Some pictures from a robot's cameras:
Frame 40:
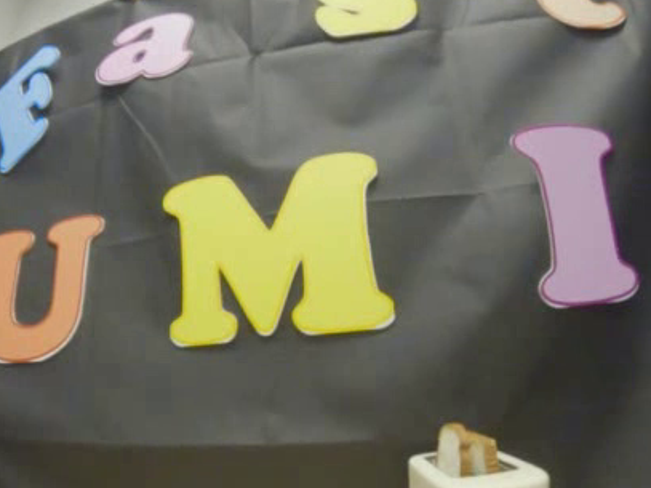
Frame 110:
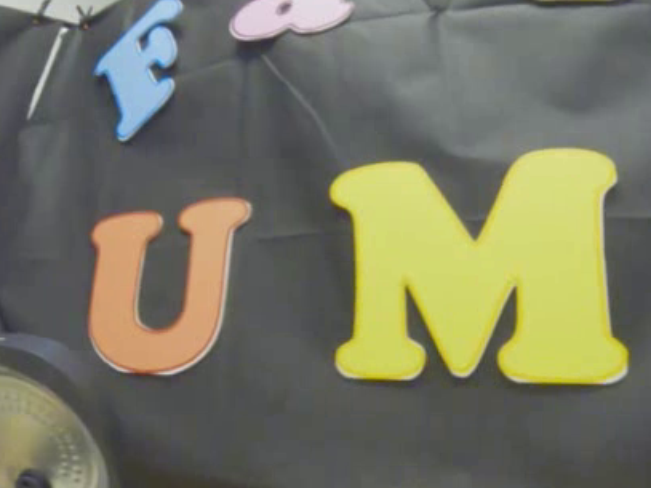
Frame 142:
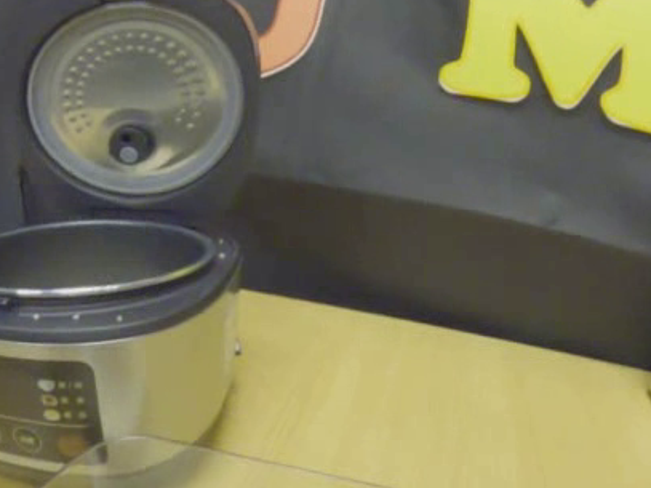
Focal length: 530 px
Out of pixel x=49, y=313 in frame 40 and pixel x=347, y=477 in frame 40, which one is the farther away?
pixel x=49, y=313 in frame 40
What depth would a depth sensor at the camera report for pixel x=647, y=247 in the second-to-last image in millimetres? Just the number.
534
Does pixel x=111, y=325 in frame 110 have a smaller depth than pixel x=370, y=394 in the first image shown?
no
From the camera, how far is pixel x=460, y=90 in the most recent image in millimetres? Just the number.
670
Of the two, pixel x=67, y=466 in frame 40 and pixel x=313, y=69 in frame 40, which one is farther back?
pixel x=313, y=69 in frame 40
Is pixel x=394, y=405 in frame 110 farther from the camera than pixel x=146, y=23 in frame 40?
no
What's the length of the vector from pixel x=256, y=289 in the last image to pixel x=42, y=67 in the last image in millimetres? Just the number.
512
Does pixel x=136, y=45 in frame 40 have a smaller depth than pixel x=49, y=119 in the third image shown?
no
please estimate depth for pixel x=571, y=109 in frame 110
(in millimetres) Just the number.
609
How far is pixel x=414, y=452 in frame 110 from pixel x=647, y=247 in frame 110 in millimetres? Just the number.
396
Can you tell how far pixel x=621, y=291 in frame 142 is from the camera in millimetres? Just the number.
627
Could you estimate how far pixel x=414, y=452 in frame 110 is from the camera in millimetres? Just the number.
581
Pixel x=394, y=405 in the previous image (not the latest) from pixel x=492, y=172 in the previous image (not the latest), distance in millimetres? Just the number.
349
